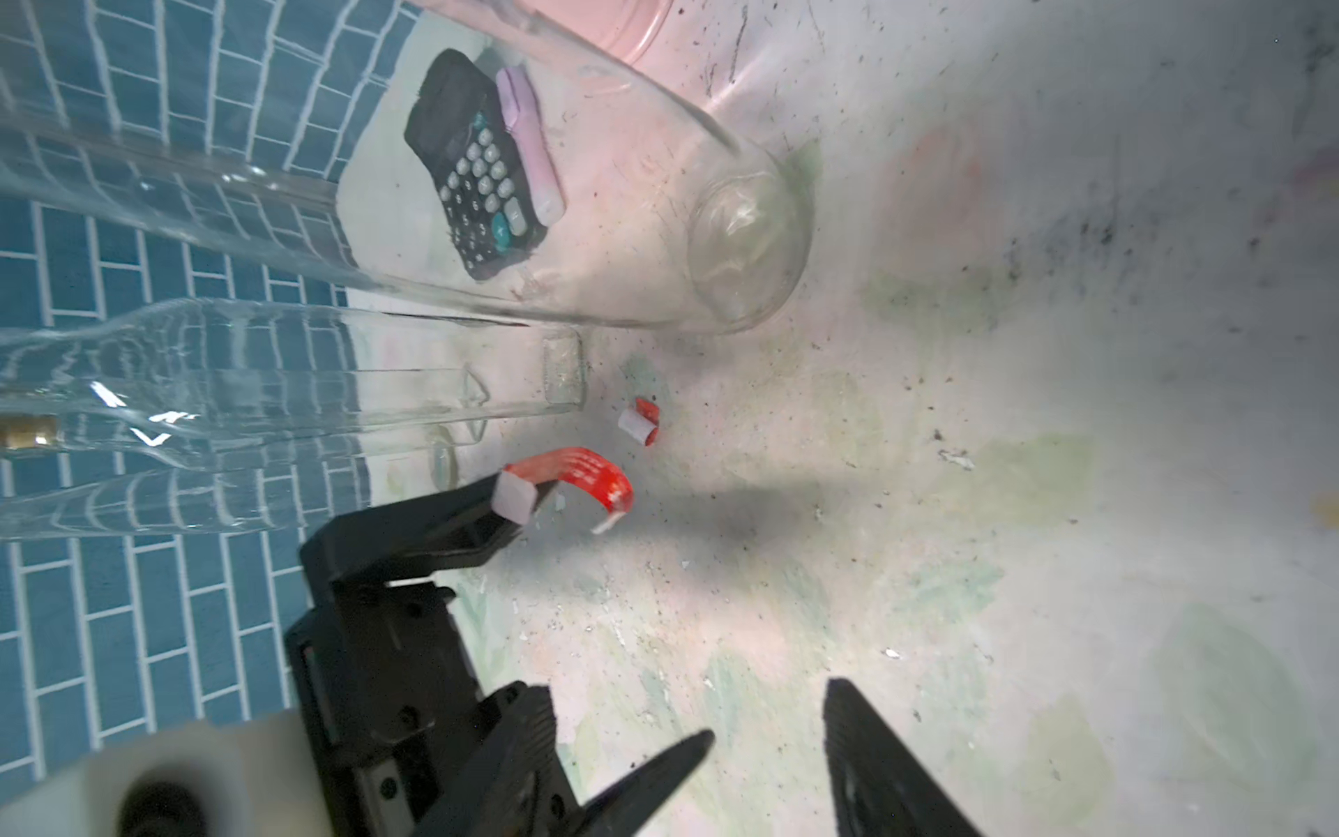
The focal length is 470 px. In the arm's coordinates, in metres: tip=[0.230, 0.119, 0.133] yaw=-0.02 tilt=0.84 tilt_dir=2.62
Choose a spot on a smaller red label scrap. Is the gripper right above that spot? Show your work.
Smaller red label scrap: pixel (642, 424)
Where the gripper would land: (904, 550)
Offset right in the picture ≈ -0.143 m
Offset up in the picture ≈ 0.037 m
Picture right, in the arm's axes = (cos(yaw), sin(yaw)) = (cos(-0.02), sin(-0.02)) = (1.000, -0.020)
Picture up, in the arm's axes = (-sin(yaw), cos(yaw)) = (0.020, 1.000)
Move = offset right × picture right + offset up × picture up = -0.143 × (1.000, -0.020) + 0.037 × (0.020, 1.000) = (-0.142, 0.040) m
Goal = tip + move = (0.230, 0.119) + (-0.142, 0.040) = (0.088, 0.159) m
Length of the move = √((-0.142)² + 0.040²) = 0.148 m
Lined up (within 0.02 m)? 0.148 ≥ 0.02, so no
